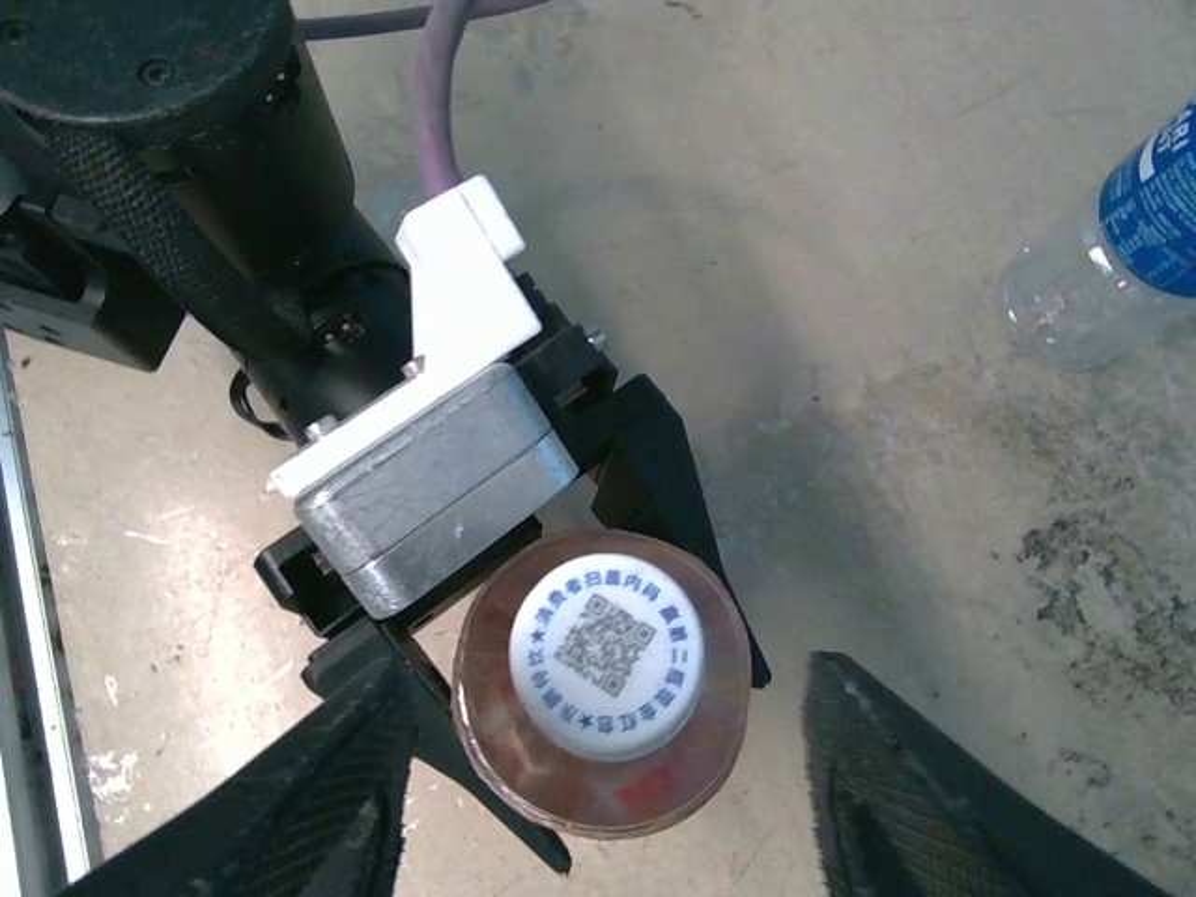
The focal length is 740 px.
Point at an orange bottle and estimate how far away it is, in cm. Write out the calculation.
Location: (598, 795)
Endpoints: (453, 683), (750, 683)
Size in pixels = 750 - 453 = 297 px
True size ≈ 4.8 cm
Depth = focal length · true size / size in pixels = 740 · 4.8 / 297 = 12.0 cm
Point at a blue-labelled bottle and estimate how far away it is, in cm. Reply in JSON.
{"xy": [1140, 206], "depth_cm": 25.7}
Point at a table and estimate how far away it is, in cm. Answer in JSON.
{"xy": [841, 281], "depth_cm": 34.8}
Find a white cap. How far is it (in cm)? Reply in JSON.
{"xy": [608, 651], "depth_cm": 10.7}
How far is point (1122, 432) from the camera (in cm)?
32.8
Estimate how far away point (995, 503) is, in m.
0.32
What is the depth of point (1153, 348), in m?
0.34
